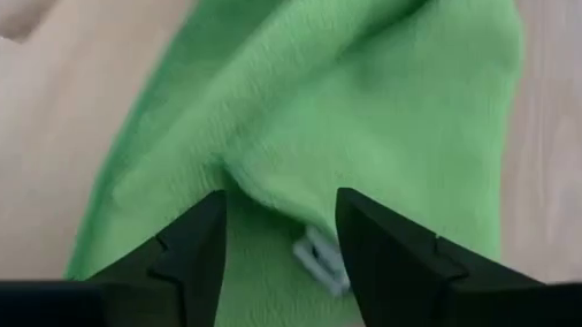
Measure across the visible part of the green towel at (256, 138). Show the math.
Actual size ≈ 15.4 cm
Opposite edges: (119, 138), (503, 138)
Size in the image = 503 − 119 = 384 px
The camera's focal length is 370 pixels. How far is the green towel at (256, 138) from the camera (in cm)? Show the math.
Distance = focal length × actual size / size in the image = 370 × 15.4 / 384 = 14.8 cm
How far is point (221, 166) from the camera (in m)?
0.12
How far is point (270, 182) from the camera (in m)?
0.12
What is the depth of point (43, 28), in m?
0.16
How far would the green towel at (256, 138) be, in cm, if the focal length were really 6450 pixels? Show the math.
Distance = focal length × actual size / size in the image = 6450 × 15.4 / 384 = 258.7 cm
